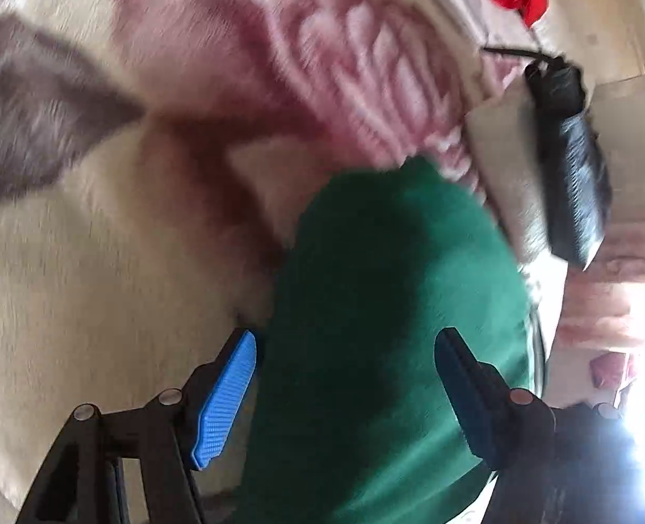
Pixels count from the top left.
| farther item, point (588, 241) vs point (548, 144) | Point (588, 241). |
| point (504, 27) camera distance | 52 centimeters. |
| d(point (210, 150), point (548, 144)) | 35 centimeters. |
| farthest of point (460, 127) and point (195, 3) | Point (460, 127). |
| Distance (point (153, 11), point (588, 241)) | 55 centimeters. |
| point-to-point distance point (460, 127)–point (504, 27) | 50 centimeters. |
